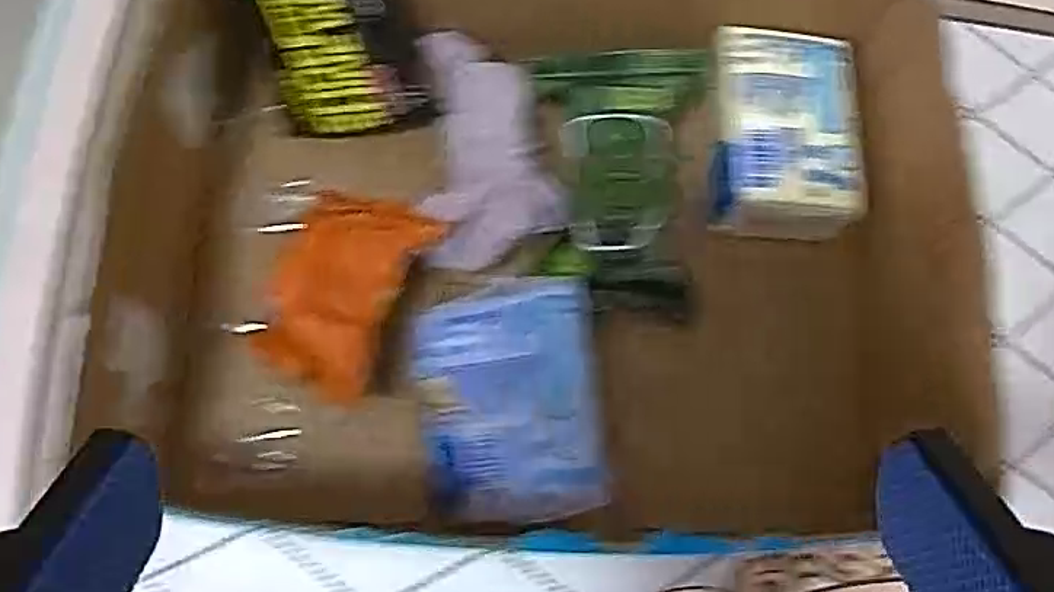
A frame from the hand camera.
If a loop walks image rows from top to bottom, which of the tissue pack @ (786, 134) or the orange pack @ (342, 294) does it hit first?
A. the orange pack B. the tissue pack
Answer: B.
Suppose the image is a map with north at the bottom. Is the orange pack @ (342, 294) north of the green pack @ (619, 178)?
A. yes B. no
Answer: A.
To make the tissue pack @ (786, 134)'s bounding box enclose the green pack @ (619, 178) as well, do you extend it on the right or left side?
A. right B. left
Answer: B.
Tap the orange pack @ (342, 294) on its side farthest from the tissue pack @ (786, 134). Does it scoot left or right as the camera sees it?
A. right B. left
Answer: A.
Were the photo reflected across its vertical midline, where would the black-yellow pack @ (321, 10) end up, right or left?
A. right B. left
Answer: A.
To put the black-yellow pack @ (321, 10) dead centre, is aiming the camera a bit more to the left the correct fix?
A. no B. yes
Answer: B.
